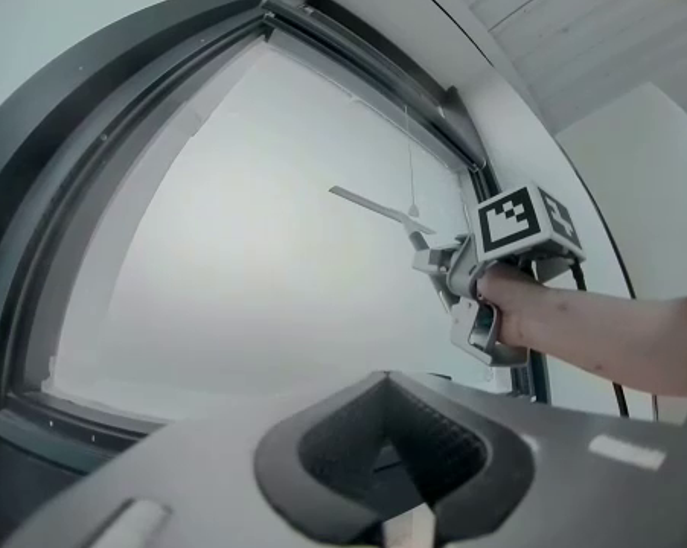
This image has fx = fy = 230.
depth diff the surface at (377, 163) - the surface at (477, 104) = -301 millimetres
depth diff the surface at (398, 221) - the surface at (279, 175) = 106 millimetres
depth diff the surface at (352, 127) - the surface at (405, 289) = 85 millimetres
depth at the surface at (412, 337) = 359 millimetres
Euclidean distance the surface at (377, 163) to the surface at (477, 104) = 797 millimetres
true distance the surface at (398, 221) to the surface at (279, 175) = 233 millimetres
